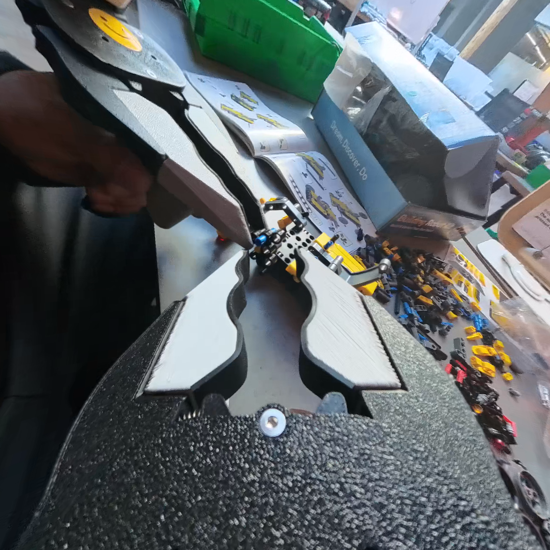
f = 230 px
dist pixel (x=208, y=239) to pixel (x=470, y=301) (centimeters): 38.0
range pixel (x=58, y=3) to pixel (x=325, y=199) (centimeters): 27.6
distance from camera to pixel (x=325, y=199) (centimeters): 32.3
pixel (x=470, y=301) vs pixel (x=277, y=338) closest: pixel (x=277, y=338)
pixel (x=383, y=198) distance from viewpoint (centimeters): 33.2
